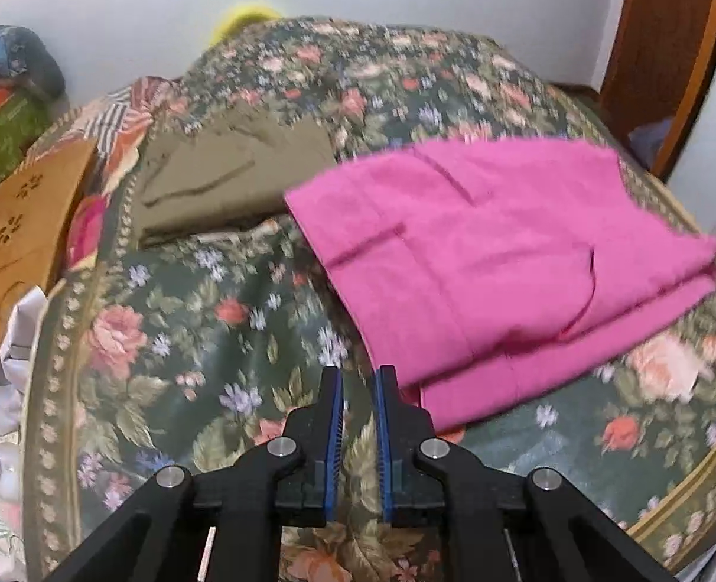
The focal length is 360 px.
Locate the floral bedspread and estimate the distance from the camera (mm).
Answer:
(219, 354), 227 mm

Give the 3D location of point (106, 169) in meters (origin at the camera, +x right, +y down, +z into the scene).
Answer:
(-0.578, -0.276, 0.652)

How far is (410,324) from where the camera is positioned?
0.16 meters

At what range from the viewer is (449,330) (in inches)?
5.94

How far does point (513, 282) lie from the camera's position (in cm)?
15.8

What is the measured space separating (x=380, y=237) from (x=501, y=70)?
19.80 inches

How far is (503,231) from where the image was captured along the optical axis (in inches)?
7.21

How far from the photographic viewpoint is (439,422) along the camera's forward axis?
14.7cm

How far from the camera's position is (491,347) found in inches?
5.83

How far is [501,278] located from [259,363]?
16.3cm

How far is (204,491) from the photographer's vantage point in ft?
0.21

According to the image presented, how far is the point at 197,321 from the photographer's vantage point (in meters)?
0.23

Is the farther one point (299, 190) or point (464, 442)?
point (299, 190)

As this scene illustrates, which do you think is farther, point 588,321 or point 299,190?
point 299,190

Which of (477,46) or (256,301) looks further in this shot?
(477,46)

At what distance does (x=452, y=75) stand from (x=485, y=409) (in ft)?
1.54

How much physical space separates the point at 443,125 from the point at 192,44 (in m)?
1.38

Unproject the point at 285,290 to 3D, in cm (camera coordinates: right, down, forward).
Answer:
(-5.5, 0.0, 27.1)
